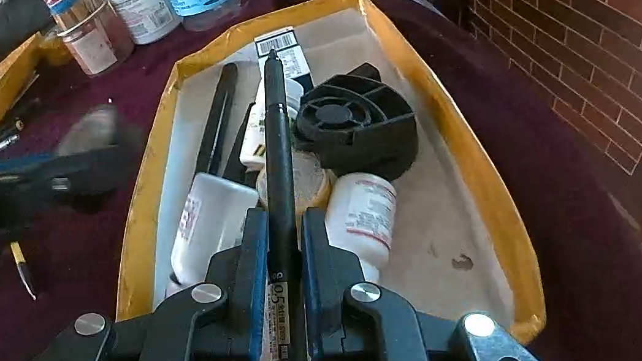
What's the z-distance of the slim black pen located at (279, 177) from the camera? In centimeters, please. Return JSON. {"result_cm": 12}
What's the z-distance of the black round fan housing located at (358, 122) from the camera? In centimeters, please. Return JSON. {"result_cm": 20}
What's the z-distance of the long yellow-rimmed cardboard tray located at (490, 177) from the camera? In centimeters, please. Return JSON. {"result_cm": 14}
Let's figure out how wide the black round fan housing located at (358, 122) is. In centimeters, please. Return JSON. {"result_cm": 7}
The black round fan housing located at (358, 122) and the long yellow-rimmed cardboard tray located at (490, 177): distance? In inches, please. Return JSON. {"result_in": 3}
